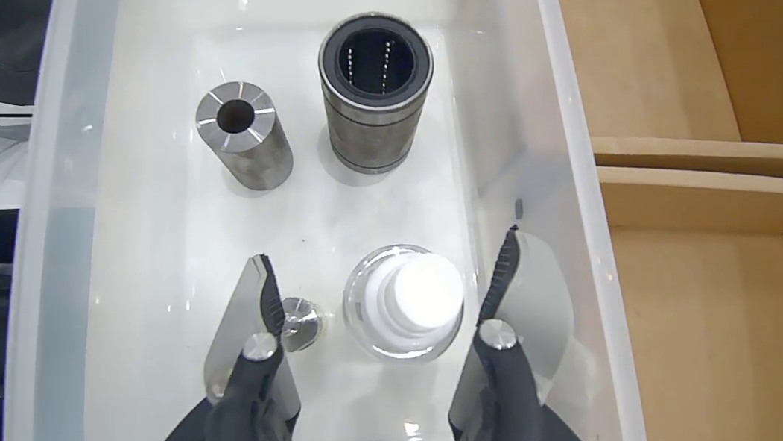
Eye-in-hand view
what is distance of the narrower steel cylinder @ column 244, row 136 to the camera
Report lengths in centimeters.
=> 16.8
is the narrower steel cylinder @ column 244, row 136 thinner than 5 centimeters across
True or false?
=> True.
